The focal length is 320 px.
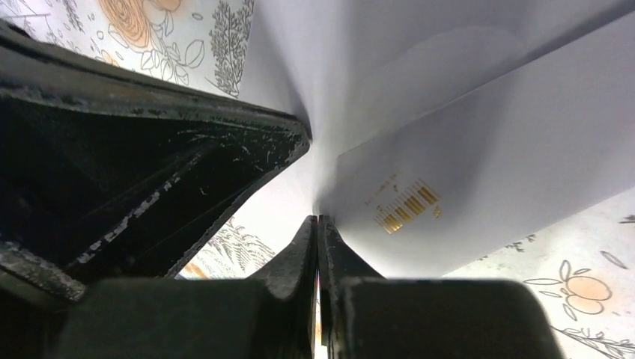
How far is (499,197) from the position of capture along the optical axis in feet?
0.303

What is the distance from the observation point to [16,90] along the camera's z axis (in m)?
0.059

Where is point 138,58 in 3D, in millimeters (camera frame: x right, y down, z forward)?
(-95, -65, 168)

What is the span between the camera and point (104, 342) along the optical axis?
30mm

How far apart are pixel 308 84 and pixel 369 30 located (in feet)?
0.100

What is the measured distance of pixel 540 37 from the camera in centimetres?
6.7

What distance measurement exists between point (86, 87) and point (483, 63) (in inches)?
3.54

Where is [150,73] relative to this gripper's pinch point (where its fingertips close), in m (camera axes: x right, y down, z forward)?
(-0.088, -0.076, 0.020)

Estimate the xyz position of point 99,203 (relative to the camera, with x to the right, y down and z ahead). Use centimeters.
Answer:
(-5.8, 0.5, 8.5)

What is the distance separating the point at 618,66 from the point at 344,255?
75 mm

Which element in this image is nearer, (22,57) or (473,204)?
(22,57)

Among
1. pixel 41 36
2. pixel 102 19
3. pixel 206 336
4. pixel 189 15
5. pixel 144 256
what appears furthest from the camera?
pixel 41 36

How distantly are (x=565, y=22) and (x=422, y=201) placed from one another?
62mm

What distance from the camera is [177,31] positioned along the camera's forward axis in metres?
0.136

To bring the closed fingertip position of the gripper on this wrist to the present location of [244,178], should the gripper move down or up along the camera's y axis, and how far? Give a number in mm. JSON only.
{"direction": "up", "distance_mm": 20}

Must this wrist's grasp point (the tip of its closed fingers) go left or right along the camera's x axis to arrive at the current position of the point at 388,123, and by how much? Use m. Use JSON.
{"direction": "right", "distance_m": 0.022}

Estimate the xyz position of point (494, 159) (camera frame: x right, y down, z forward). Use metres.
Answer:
(0.047, -0.006, 0.087)

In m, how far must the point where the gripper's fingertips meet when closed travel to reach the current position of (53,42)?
0.229

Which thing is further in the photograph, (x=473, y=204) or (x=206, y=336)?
(x=473, y=204)

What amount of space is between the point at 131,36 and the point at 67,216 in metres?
0.118

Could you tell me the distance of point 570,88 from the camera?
0.069 metres

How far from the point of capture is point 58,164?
0.247 ft

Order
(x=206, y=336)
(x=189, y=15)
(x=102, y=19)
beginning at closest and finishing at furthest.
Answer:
(x=206, y=336), (x=189, y=15), (x=102, y=19)

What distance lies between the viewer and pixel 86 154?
0.078m

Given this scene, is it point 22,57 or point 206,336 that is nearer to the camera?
point 206,336

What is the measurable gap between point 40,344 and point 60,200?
0.033 meters

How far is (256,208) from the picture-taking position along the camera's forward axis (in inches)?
7.38
